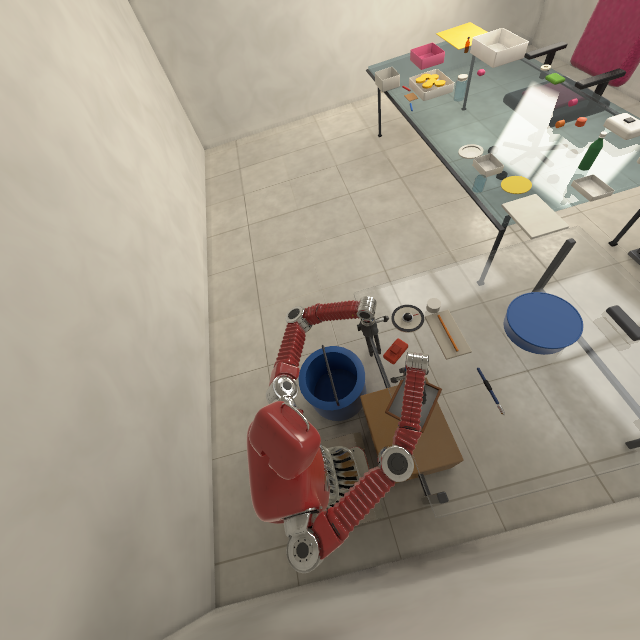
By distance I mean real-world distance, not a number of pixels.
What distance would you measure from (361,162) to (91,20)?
265.6 cm

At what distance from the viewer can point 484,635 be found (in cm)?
61.5

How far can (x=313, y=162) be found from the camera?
12.723 ft

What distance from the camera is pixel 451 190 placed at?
3.15 m

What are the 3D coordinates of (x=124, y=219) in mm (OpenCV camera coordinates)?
(-1273, -654, 1982)

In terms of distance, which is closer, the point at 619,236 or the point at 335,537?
the point at 335,537

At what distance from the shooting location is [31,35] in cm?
162.9

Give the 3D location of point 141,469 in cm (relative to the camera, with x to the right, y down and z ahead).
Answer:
(-87.9, 73.6, 149.9)

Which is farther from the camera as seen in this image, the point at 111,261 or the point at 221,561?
the point at 221,561

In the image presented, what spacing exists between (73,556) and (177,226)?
8.008 feet

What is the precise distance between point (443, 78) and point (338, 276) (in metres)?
2.08

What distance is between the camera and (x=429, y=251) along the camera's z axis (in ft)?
9.15

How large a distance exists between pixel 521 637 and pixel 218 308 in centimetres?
278.7

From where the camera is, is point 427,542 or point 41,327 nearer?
point 41,327

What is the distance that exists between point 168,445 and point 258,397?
73.5 centimetres

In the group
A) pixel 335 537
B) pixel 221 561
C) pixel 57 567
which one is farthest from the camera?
pixel 221 561

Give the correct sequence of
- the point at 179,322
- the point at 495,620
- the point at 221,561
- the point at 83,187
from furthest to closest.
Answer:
the point at 179,322, the point at 221,561, the point at 83,187, the point at 495,620

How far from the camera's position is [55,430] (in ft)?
3.73

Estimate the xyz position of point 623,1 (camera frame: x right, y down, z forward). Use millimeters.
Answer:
(2235, -2346, 2242)

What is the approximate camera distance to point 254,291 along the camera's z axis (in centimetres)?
293.4

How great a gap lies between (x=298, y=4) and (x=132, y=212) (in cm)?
341.8

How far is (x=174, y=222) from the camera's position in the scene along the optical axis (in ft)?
8.99

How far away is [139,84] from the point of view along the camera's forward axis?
2.88 meters
